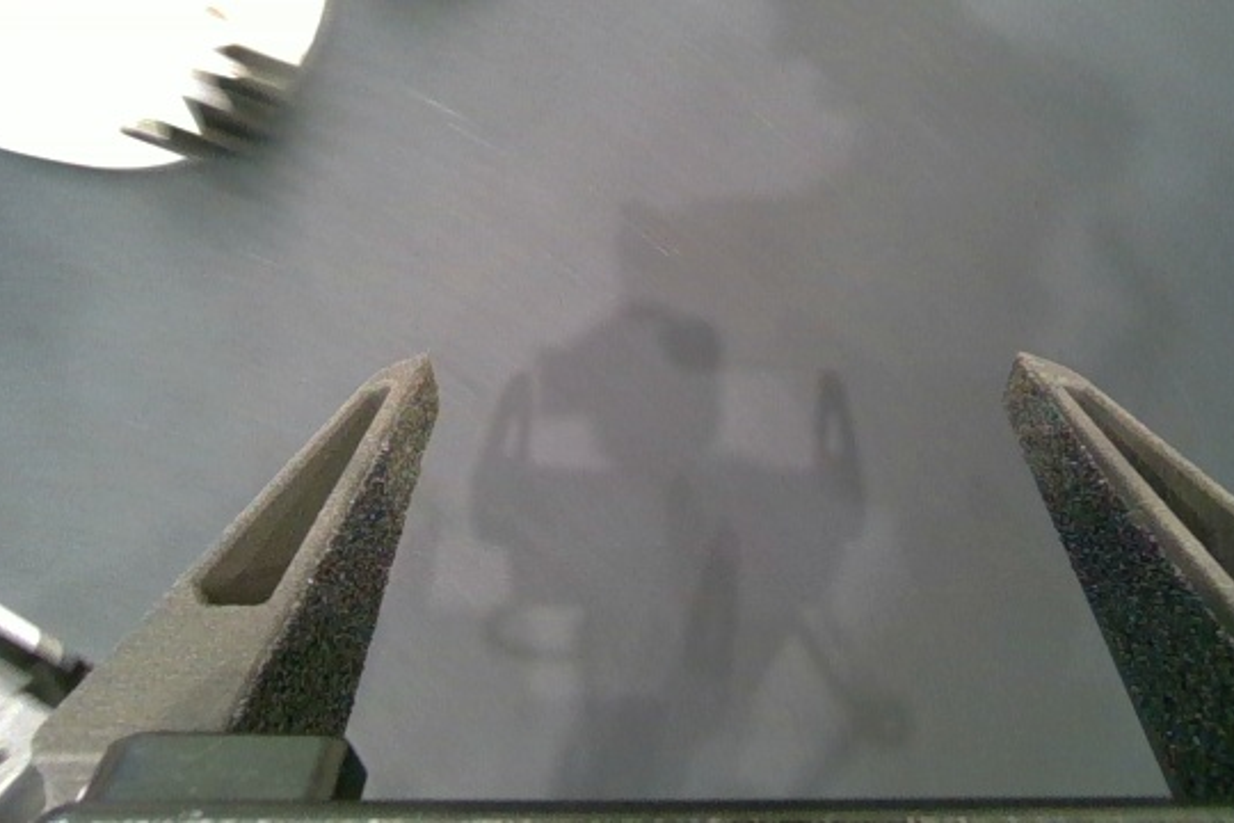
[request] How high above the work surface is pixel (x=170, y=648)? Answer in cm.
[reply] Around 17.7 cm.
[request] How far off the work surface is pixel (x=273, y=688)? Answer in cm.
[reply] Around 17.7 cm.
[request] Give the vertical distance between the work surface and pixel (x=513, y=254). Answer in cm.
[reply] Around 0.0 cm.
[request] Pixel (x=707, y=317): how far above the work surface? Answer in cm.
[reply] Around 0.0 cm.
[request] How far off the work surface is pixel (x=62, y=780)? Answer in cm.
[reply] Around 18.6 cm.
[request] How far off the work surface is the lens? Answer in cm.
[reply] Around 24.5 cm.
